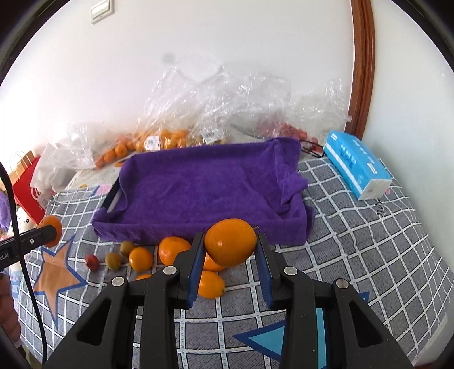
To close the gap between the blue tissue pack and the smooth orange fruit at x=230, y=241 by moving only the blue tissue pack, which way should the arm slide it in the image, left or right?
left

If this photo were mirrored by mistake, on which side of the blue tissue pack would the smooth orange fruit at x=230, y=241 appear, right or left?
right

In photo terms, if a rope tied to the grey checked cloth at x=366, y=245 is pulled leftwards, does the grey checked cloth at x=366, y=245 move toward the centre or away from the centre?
toward the centre

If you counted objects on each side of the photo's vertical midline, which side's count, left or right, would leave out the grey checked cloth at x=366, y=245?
left

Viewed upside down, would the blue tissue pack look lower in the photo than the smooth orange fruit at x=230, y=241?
yes

